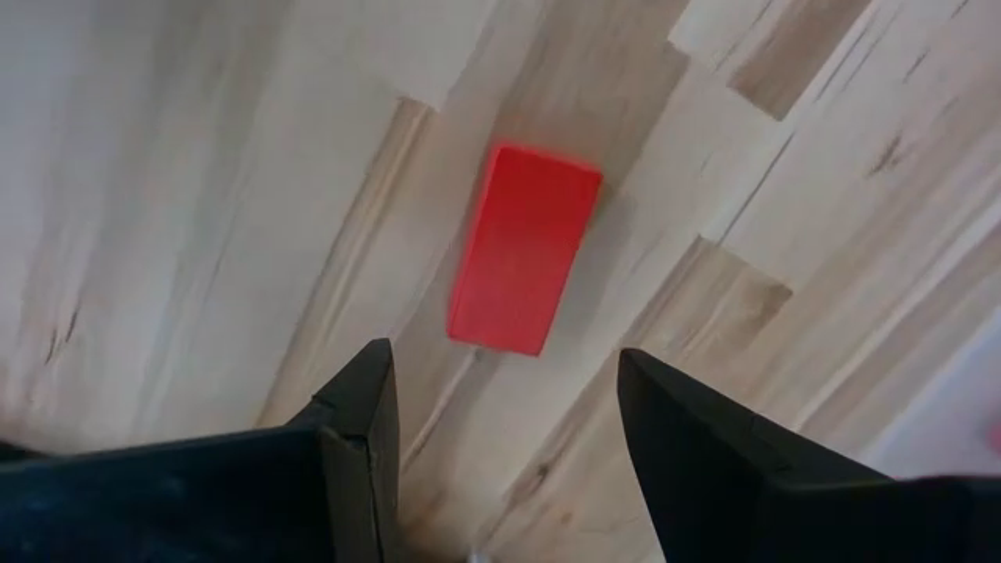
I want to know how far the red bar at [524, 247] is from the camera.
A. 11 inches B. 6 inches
B.

